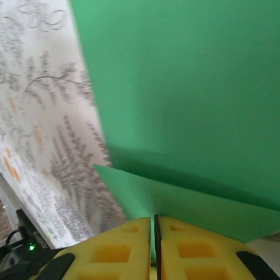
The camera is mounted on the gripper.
**Question:** Looking at the gripper, is the sheet seen at x=208, y=87 off to its left or its right?
1) left 2) right
**Answer:** 2

